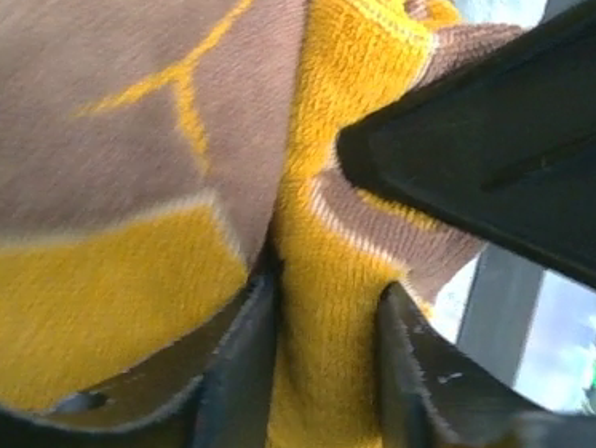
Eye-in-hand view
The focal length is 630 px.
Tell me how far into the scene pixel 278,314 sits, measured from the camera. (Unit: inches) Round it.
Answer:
Maybe 6 in.
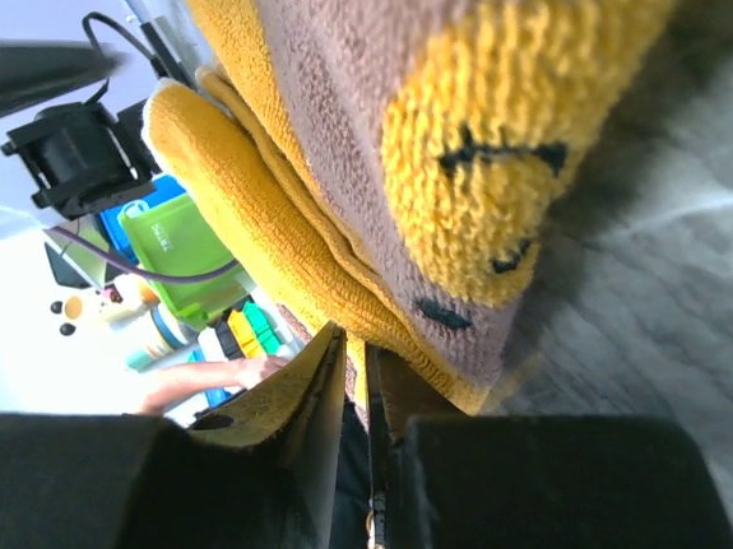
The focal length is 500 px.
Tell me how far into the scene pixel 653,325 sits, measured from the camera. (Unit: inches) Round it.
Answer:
Maybe 2 in.
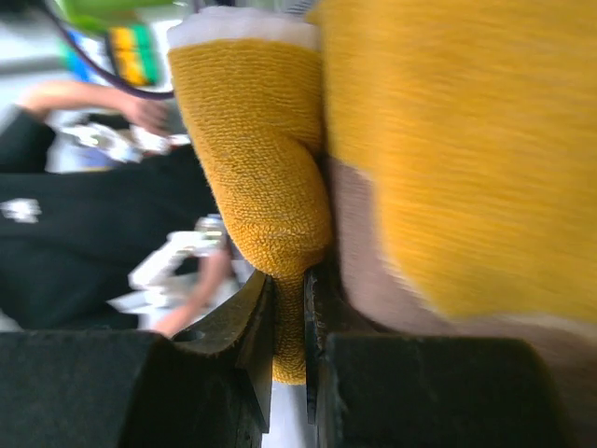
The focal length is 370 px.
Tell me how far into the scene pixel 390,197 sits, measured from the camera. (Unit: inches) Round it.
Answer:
Maybe 3 in.
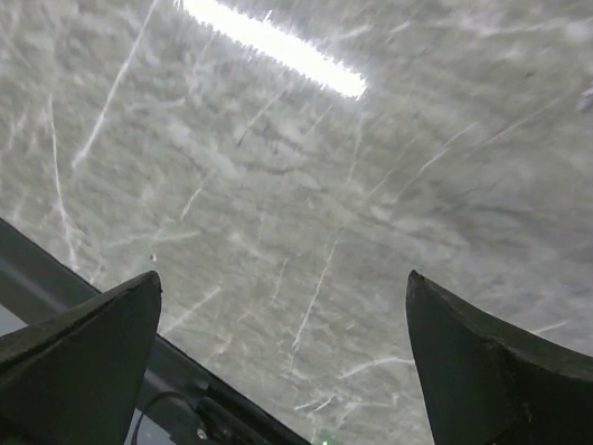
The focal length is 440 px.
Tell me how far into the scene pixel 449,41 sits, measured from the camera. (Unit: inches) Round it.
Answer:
Maybe 6 in.
